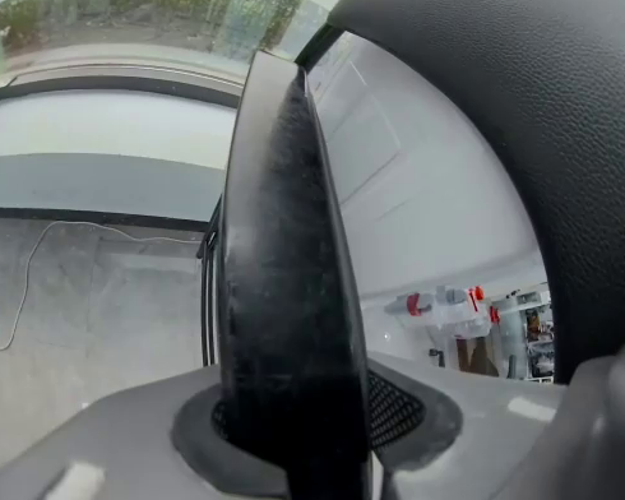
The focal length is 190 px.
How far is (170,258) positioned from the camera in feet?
2.11

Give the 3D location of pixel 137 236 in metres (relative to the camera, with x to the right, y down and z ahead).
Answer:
(-0.671, -0.057, 0.590)

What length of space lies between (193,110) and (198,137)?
0.410 ft

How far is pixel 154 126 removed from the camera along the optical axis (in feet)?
1.22

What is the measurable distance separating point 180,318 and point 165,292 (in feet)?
0.36

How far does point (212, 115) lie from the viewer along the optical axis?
1.572ft

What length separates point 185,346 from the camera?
1.864ft

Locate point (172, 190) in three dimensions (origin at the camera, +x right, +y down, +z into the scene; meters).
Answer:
(-0.393, -0.170, 0.465)

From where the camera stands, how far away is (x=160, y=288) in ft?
1.94

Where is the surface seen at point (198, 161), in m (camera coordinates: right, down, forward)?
(-0.280, -0.220, 0.412)

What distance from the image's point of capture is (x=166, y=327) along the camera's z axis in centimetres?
55.7

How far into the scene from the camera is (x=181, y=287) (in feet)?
2.08

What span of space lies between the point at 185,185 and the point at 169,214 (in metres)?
0.18

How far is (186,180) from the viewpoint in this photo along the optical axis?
0.44 meters

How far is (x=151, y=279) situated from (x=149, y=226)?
0.21 meters

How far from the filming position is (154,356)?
19.60 inches
